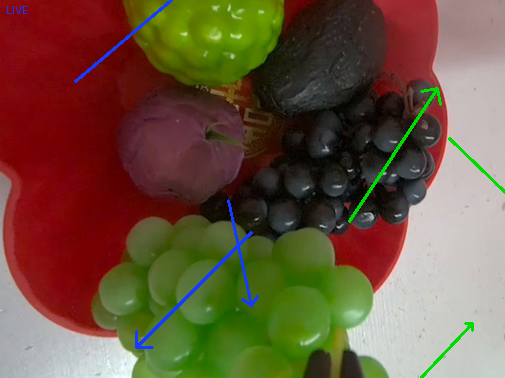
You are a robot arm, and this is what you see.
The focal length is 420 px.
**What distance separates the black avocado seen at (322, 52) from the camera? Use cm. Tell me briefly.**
Maybe 21.7 centimeters.

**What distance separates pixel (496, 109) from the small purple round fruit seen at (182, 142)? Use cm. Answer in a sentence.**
My estimate is 30.1 centimeters.

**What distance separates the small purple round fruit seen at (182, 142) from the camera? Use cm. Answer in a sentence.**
The small purple round fruit seen at (182, 142) sits about 20.0 centimeters away.

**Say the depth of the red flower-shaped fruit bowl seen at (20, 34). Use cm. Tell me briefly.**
Estimated at 18.1 centimeters.

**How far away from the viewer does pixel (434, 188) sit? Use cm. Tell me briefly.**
33.5 centimeters from the camera.

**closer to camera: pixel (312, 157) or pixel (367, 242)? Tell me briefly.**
pixel (312, 157)

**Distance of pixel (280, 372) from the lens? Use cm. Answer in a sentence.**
I'd say 12.1 centimeters.

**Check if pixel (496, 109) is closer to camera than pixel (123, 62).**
No

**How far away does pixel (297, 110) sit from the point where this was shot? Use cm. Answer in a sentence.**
The camera is 23.0 centimeters from pixel (297, 110).

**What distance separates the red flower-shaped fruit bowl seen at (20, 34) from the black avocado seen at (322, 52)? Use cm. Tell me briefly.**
approx 13.4 centimeters

